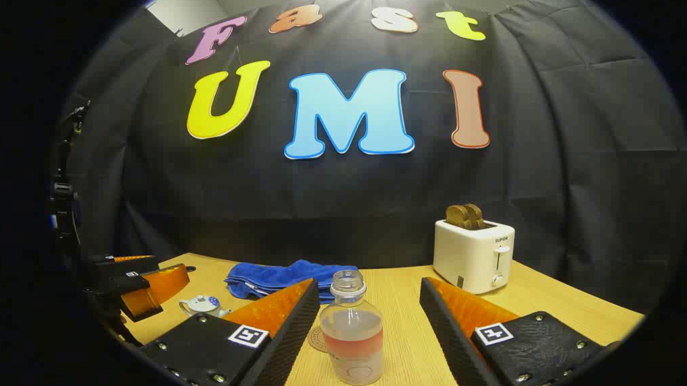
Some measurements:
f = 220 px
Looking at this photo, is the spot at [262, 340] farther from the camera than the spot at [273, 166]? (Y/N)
N
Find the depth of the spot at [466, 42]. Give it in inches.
21.8 inches
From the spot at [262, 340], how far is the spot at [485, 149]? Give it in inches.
28.0 inches
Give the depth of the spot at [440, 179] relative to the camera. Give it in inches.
22.3 inches
